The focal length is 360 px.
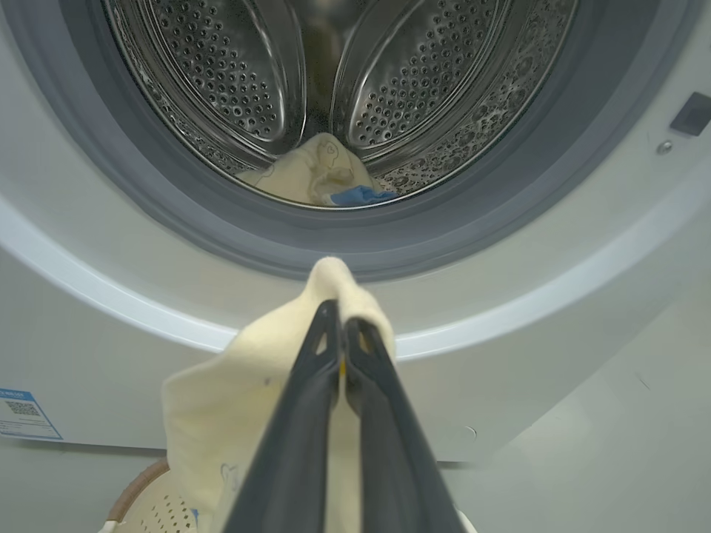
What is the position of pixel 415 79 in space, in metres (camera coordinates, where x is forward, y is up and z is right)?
(0.522, 0.273, 0.089)

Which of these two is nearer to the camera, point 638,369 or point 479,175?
point 479,175

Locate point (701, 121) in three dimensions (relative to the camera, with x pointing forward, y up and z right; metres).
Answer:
(0.212, 0.086, 0.206)

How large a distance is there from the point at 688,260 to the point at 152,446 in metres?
0.490

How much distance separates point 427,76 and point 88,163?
0.465 meters

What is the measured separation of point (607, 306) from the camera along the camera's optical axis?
0.287m

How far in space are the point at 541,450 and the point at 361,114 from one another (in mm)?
575

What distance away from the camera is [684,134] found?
0.711 feet

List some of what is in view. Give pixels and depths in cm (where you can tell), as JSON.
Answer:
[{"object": "drum", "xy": [224, 74]}, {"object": "grey gasket", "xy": [91, 147], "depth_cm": 19.1}]

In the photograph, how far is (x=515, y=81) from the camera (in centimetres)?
44.9

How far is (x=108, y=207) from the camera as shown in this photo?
8.35 inches

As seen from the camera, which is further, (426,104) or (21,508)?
(426,104)

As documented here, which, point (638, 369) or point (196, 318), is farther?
point (638, 369)

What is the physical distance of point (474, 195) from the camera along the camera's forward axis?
27.0 cm

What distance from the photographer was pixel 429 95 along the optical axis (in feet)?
1.755

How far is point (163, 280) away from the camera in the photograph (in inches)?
9.29

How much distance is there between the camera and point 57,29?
156 millimetres

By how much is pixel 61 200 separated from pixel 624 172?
34.9cm
